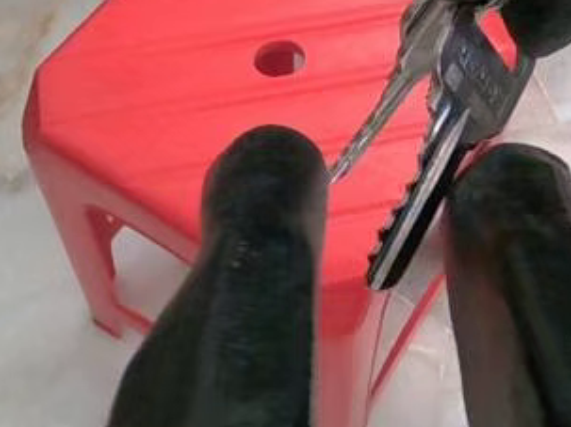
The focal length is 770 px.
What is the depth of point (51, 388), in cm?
84.3
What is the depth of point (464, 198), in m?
0.098
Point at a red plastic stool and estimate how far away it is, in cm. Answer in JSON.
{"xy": [257, 21], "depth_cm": 51.5}
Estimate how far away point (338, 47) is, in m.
0.502
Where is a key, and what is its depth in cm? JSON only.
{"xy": [479, 89], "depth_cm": 10.9}
